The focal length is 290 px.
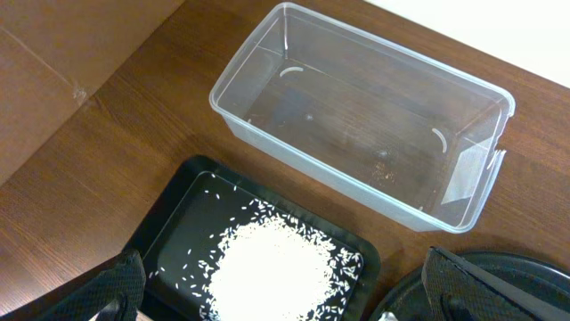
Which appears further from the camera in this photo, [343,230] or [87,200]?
[87,200]

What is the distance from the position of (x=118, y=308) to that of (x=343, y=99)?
1.354 ft

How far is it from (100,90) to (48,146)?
0.113 m

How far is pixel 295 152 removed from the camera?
31.7 centimetres

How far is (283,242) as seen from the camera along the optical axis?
1.219 feet

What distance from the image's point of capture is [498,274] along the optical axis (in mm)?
350

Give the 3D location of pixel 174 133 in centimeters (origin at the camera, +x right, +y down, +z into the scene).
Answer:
(-16.8, -4.2, 43.3)

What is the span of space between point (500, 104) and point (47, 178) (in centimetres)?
60.4

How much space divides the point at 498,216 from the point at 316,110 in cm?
28.6

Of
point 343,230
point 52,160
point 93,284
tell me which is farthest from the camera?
point 52,160

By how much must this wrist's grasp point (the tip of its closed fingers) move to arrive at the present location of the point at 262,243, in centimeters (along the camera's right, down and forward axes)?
(-2.9, 7.2, 27.7)

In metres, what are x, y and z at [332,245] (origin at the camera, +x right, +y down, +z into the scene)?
(0.060, 0.107, 0.370)

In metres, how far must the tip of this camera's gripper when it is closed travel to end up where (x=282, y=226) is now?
0.288

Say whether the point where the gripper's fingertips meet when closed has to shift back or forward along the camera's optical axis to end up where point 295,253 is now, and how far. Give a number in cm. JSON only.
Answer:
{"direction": "forward", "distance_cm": 27.1}

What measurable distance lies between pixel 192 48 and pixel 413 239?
0.451 meters

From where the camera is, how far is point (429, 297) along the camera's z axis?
0.303 feet

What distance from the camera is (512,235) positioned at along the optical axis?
37.1 centimetres

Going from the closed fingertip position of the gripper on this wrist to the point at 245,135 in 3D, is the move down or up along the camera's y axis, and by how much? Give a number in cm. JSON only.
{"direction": "up", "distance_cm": 6.8}

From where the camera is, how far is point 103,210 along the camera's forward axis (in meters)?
0.393

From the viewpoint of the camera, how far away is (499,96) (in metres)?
0.330

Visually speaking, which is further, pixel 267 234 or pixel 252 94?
pixel 252 94

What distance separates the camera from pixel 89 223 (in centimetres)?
38.7

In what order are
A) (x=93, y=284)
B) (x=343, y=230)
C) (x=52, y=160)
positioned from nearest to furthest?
(x=93, y=284) → (x=343, y=230) → (x=52, y=160)

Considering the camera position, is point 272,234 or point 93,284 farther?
point 272,234

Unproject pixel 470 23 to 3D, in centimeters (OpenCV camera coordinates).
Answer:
(29.2, -21.8, 45.2)

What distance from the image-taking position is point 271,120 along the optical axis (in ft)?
1.433

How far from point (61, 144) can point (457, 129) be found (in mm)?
585
